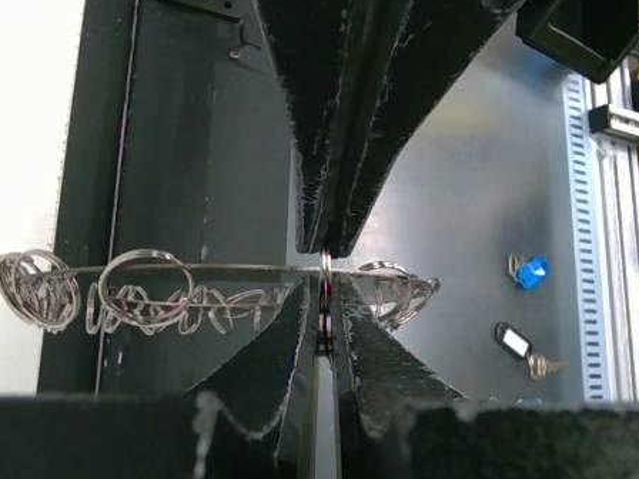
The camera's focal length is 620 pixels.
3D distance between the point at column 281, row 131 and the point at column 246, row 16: 9.9 centimetres
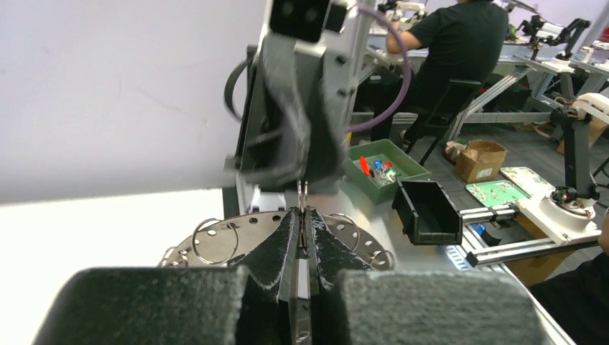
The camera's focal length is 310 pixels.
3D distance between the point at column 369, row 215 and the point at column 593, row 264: 57.3 centimetres
